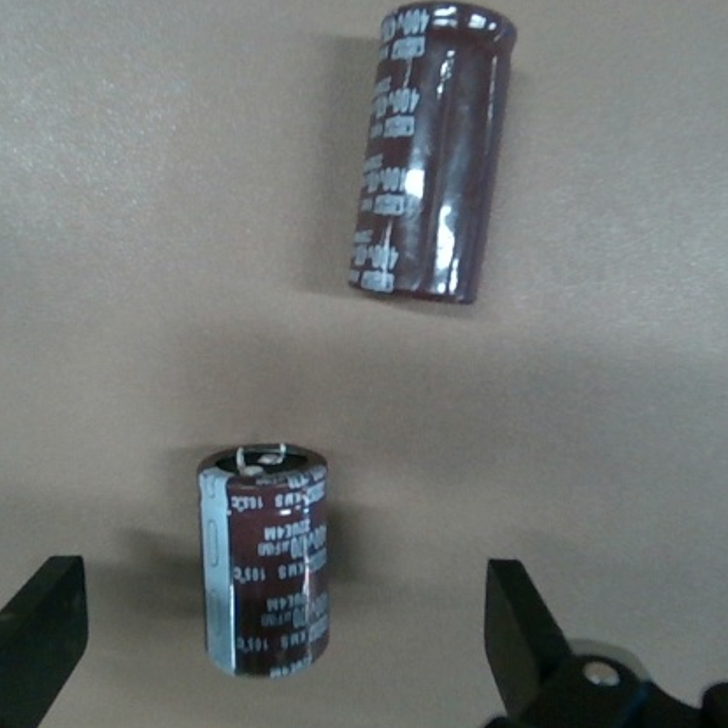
**What does the short dark-maroon cylindrical electrolytic capacitor at <264, 560> measure across?**
0.029 m

**Estimate the physical length of the longer maroon capacitor at <428, 151> from the picture.**
0.061 m

**Please determine how far apart the short dark-maroon cylindrical electrolytic capacitor at <264, 560> and the longer maroon capacitor at <428, 151> are.**
0.095 m

**open gripper how much for the longer maroon capacitor at <428, 151>?**
0.029 m

**How long is the short dark-maroon cylindrical electrolytic capacitor at <264, 560> at its longest point?**
0.053 m

